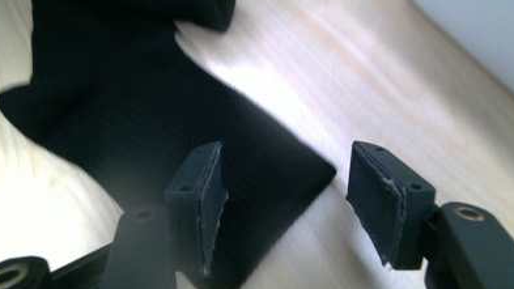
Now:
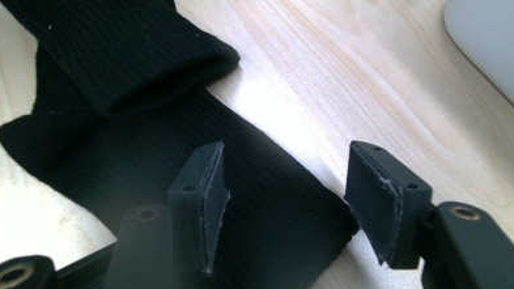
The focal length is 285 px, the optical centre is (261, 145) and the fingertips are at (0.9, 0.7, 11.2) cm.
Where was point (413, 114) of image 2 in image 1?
[379, 71]
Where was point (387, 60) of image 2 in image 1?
[353, 25]
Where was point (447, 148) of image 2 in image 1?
[411, 100]
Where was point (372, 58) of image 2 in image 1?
[339, 23]
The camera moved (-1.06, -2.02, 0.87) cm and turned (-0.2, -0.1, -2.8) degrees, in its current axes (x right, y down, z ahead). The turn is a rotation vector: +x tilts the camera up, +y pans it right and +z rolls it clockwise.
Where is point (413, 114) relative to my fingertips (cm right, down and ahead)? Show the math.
In image 1: (379, 71)
Lens distortion: small
Corrected for the turn = (379, 71) rotated by (0.2, 0.1, 2.8) degrees = (383, 76)
Parallax in y = 76 - 114 = -38 px
Pixels from centre = 76 - 145 = -69 px
Depth = (focal length * move down - pixels from centre * move ahead) / parallax = (285 * (-2.02) - (-69) * 0.87) / (-38) = (-575.7 - (-60.03)) / (-38) = -515.67 / (-38) = 13.6 cm
Right of the camera = (x - centre x) * depth / focal length = (413 - 261) * 13.6 / 285 = 7.3 cm
Down from the camera = (y - centre y) * depth / focal length = (114 - 145) * 13.6 / 285 = -1.5 cm
Offset = (right, down, depth) - fingertips = (7.3, -1.5, 13.6) - (0.9, 0.7, 11.2) = (6.4, -2.2, 2.4) cm
Between the fingers? no
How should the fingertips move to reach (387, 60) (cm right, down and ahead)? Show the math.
In image 1: (353, 25)
Lens distortion: small
Corrected for the turn = (353, 25) rotated by (0.2, 0.1, 2.8) degrees = (359, 28)
Parallax in y = 28 - 60 = -32 px
Pixels from centre = 28 - 145 = -117 px
Depth = (focal length * move down - pixels from centre * move ahead) / parallax = (285 * (-2.02) - (-117) * 0.87) / (-32) = (-575.7 - (-101.79)) / (-32) = -473.91 / (-32) = 14.8 cm
Right of the camera = (x - centre x) * depth / focal length = (387 - 261) * 14.8 / 285 = 6.5 cm
Down from the camera = (y - centre y) * depth / focal length = (60 - 145) * 14.8 / 285 = -4.4 cm
Offset = (right, down, depth) - fingertips = (6.5, -4.4, 14.8) - (0.9, 0.7, 11.2) = (5.6, -5.1, 3.6) cm
Between the fingers? no
